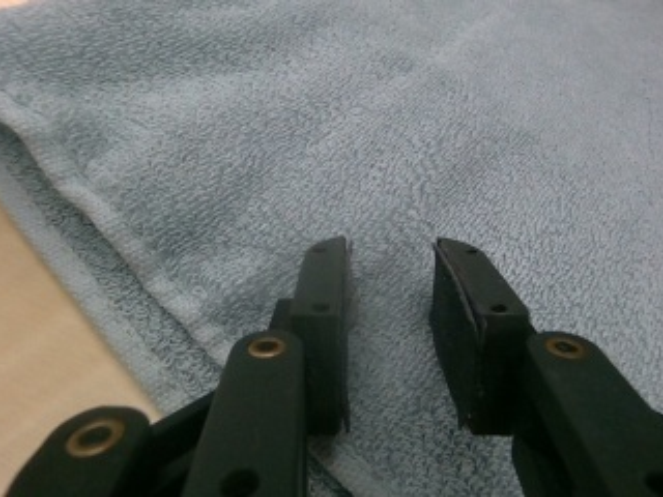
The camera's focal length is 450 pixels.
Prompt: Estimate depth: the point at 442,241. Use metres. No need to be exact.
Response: It's about 0.10 metres away.

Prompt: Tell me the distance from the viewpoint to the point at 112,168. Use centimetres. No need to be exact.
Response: The camera is 11 centimetres from the point at 112,168.

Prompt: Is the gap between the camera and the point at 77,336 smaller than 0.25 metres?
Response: Yep.

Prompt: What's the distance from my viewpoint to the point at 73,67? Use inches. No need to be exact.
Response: It's 5 inches away.

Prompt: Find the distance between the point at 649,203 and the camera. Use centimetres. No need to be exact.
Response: Close to 16 centimetres.

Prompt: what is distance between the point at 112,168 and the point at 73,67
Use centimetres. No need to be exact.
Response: Straight line: 4 centimetres.

